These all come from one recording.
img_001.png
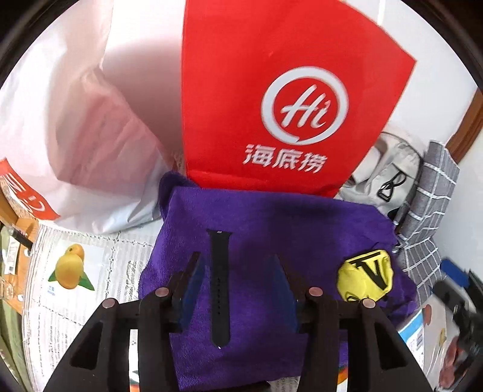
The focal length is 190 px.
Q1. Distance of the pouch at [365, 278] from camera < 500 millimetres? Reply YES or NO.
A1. YES

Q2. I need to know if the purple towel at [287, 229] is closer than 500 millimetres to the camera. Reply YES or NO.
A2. YES

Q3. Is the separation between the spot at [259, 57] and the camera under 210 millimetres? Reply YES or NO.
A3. YES

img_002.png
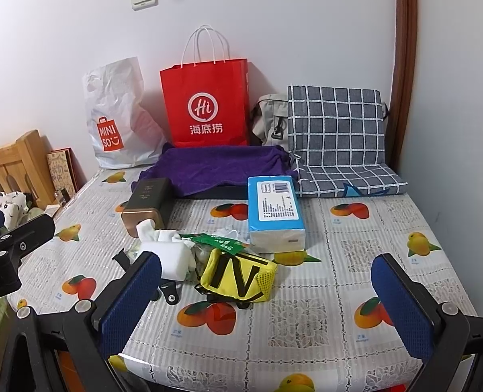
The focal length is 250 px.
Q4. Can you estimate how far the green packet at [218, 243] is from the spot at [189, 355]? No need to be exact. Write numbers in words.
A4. One hundred seventy-two millimetres

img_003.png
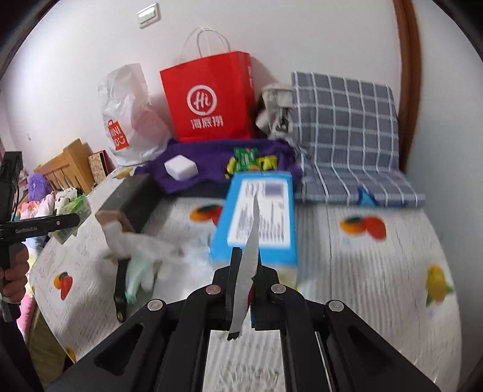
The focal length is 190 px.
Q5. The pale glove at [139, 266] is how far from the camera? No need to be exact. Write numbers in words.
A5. One hundred ninety-seven millimetres

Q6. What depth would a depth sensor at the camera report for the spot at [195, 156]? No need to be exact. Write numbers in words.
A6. Four hundred ninety millimetres

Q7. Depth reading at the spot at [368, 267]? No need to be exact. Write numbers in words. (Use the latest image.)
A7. One hundred ninety-three millimetres

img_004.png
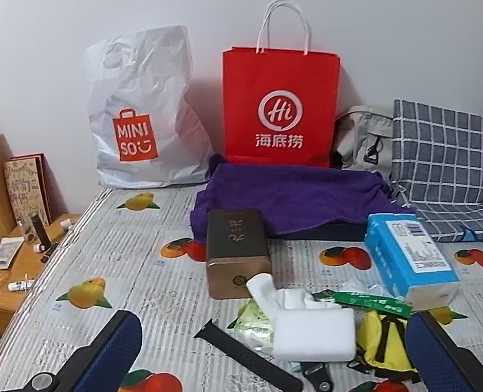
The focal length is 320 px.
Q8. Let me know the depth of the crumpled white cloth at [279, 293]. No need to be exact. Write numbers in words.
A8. Three hundred forty-three millimetres

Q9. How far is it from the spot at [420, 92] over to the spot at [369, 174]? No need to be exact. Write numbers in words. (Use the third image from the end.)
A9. Three hundred thirty-four millimetres

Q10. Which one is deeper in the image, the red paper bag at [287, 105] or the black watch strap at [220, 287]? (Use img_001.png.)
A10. The black watch strap

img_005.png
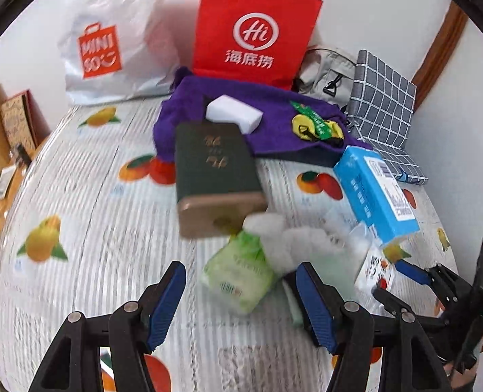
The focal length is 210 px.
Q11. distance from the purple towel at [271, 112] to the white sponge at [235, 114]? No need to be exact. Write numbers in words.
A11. One hundred seventeen millimetres

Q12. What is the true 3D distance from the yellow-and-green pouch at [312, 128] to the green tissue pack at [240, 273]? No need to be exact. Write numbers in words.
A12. Two hundred eighty-two millimetres

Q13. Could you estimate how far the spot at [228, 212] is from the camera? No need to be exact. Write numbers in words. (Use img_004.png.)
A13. Four hundred sixty millimetres

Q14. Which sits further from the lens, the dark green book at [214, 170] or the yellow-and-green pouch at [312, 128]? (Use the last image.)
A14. The yellow-and-green pouch

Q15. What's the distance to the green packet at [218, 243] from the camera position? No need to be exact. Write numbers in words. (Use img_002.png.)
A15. Three hundred seventy-one millimetres

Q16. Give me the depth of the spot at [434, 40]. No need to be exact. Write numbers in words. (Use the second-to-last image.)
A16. Five hundred ninety-six millimetres

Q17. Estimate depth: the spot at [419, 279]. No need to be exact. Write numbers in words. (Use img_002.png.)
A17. Three hundred eleven millimetres

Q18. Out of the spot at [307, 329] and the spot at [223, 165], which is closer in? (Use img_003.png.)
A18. The spot at [307, 329]

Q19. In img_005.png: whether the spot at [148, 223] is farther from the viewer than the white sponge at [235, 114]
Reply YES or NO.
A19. NO

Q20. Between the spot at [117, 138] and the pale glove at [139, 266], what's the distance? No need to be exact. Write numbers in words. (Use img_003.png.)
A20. Four hundred fifty-six millimetres

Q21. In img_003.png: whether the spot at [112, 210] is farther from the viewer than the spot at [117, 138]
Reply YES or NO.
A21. NO

